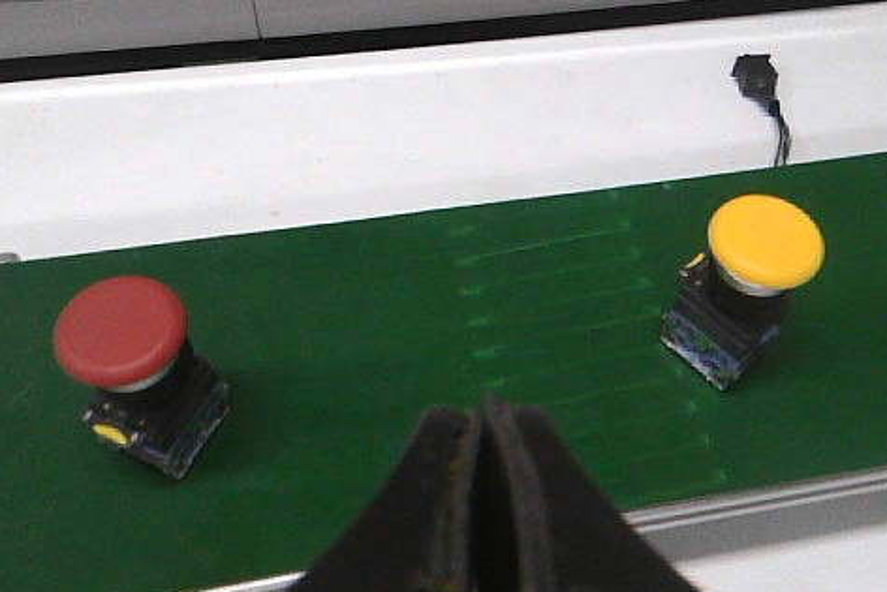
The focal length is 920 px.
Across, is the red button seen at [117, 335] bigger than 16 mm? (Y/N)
Y

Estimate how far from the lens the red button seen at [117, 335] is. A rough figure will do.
About 28 cm from the camera.

